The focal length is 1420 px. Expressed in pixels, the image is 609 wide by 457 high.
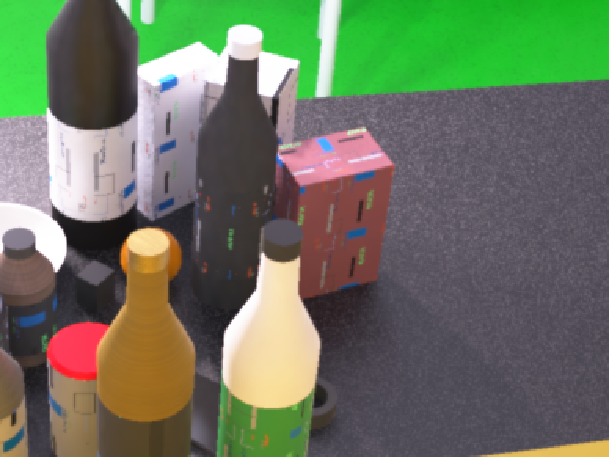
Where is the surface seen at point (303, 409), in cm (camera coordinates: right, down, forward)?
(-0.1, 14.5, 114.7)

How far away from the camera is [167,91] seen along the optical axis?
1.418 metres

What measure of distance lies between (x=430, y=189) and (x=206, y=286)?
319 millimetres

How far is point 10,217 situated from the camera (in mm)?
1468

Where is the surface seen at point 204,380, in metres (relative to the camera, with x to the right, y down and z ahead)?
(-0.093, 0.142, 1.337)

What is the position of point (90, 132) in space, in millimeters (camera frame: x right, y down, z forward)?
(-206, -92, 1374)

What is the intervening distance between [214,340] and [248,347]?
0.291 meters

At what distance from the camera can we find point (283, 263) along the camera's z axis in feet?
3.474

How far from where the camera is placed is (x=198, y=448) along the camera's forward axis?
1.282m

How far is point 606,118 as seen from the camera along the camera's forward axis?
68.14 inches

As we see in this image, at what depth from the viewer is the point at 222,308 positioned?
4.667 ft

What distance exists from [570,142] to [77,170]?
2.004ft

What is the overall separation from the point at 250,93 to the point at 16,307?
0.936 feet

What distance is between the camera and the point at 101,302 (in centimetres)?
140.1

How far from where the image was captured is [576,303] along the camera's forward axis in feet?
4.829

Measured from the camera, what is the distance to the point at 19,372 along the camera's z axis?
1.168m
